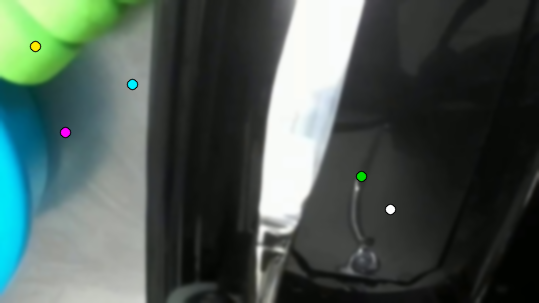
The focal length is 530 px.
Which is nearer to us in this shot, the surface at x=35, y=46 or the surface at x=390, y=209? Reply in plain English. Depth-wise, of the surface at x=35, y=46 and the surface at x=390, y=209, the nearer is the surface at x=35, y=46.
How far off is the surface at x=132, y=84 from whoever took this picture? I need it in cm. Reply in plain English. The surface at x=132, y=84 lies at roughly 19.9 cm from the camera.
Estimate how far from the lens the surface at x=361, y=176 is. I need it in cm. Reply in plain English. Seen from the camera, the surface at x=361, y=176 lies at a depth of 20.1 cm.
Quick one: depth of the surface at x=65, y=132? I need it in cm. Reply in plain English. The surface at x=65, y=132 lies at roughly 20.7 cm from the camera.
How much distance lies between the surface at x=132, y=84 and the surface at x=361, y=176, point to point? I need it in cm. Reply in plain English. Straight-line distance, the surface at x=132, y=84 to the surface at x=361, y=176: 9.1 cm.
